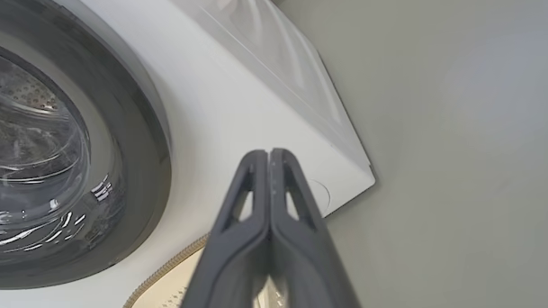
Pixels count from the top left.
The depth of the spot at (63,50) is 37 cm.
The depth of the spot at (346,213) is 65 cm.
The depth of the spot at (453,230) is 53 cm.
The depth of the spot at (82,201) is 53 cm.
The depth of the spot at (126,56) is 42 cm.
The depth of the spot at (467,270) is 50 cm.
